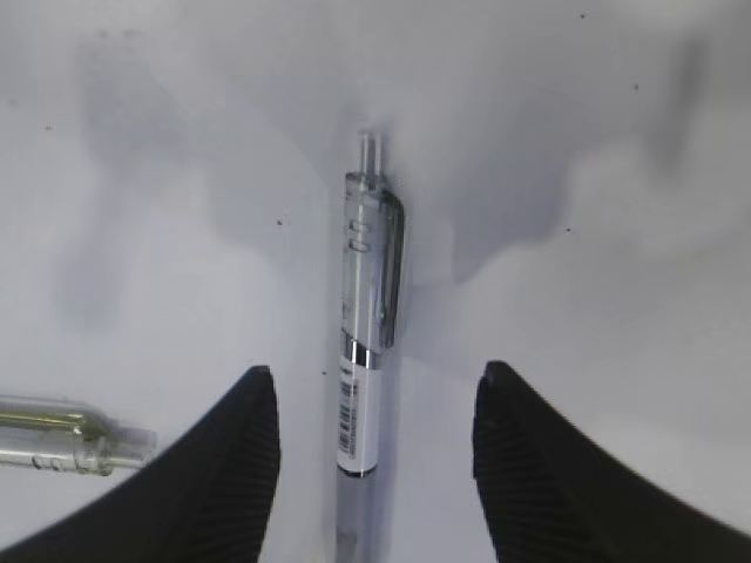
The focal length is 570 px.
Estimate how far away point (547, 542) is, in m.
0.078
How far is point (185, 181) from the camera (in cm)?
15.3
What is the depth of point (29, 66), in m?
0.146
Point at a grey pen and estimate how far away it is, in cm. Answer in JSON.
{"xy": [373, 211], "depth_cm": 14.7}
